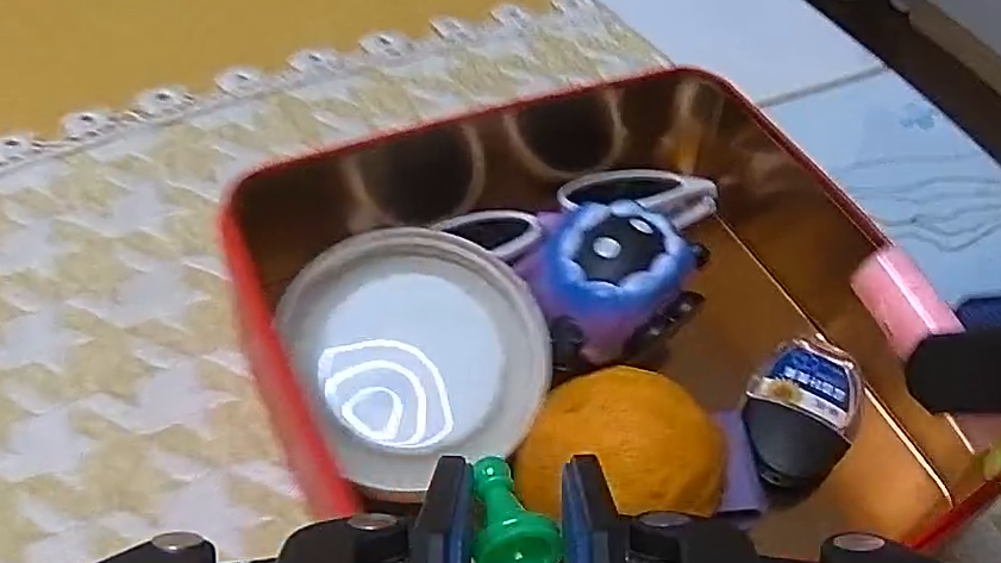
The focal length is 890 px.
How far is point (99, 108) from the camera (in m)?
0.351
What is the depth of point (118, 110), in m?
0.356
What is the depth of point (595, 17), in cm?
44.2
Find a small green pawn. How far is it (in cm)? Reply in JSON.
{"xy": [513, 550], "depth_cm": 13.5}
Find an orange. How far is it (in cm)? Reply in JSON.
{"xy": [652, 437], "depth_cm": 21.3}
